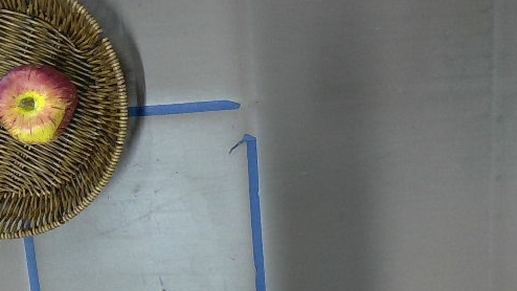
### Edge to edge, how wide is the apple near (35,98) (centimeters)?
around 6.7 cm

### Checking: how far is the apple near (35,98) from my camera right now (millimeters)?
around 419 mm

